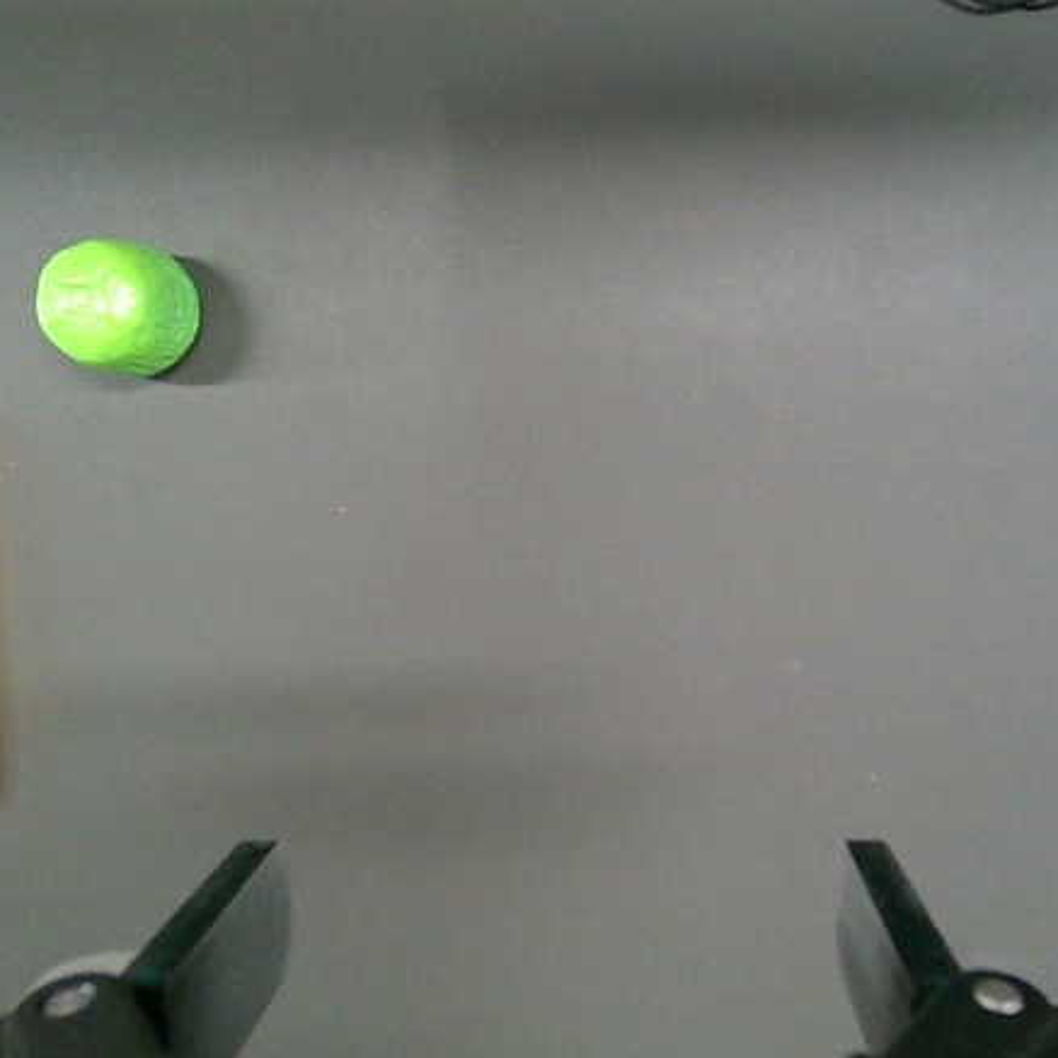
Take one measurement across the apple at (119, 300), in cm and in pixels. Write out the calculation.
Actual size: about 7.0 cm
Edge pixels: (119, 240), (119, 371)
Size in the image = 371 - 240 = 131 px
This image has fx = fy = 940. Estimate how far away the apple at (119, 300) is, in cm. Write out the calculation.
Distance = focal length * actual size / size in the image = 940 * 7.0 / 131 = 50.2 cm
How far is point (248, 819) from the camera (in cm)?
60.0
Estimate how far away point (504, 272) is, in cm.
54.7
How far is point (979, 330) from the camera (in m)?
0.542
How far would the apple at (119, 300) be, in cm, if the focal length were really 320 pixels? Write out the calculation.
Distance = focal length * actual size / size in the image = 320 * 7.0 / 131 = 17.1 cm
